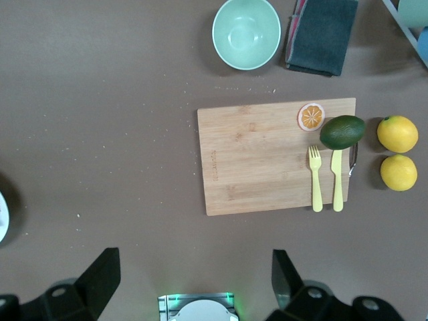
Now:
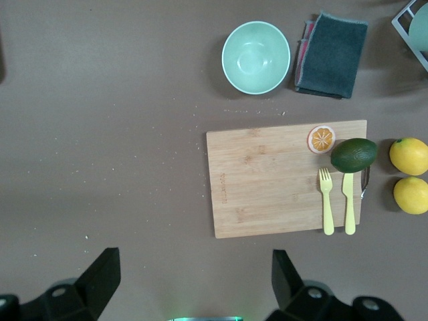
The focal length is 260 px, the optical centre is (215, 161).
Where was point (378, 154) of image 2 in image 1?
[366, 132]
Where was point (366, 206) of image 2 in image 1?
[354, 184]
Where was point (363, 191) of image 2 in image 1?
[351, 169]
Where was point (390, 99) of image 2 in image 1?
[379, 78]
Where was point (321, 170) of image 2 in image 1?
[310, 148]
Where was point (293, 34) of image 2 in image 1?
[284, 10]
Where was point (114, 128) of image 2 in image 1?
[104, 104]
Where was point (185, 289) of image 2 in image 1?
[177, 267]
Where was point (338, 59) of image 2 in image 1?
[328, 35]
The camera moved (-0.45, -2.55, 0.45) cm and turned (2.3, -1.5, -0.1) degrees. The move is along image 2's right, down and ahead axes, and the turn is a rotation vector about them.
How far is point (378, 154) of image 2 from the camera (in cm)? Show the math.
In image 1: (366, 132)
Lens distortion: small
Corrected for the turn = (366, 132) rotated by (-2.3, 1.5, 0.1) degrees = (375, 142)
Shift in y = 142 − 154 = -12 px
Pixels from centre = 142 − 161 = -19 px
Depth = (focal length × move down − pixels from centre × move ahead) / shift = (260 × (-2.55) − (-19) × 0.45) / (-12) = (-663 − (-8.55)) / (-12) = -654.45 / (-12) = 54.5 cm
